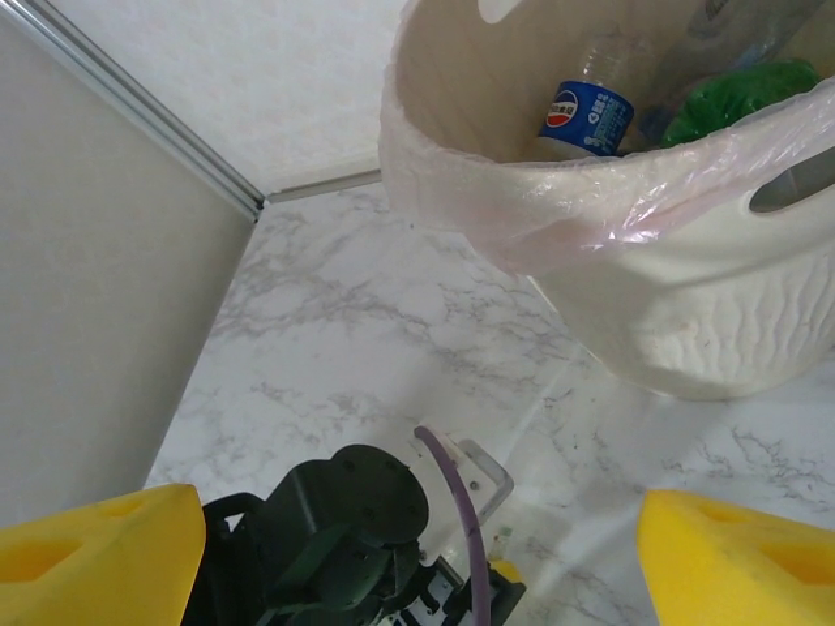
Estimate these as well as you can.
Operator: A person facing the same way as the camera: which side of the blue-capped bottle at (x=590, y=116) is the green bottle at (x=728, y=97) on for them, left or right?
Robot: Right.
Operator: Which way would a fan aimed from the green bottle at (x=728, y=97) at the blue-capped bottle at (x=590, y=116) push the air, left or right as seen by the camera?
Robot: Left.
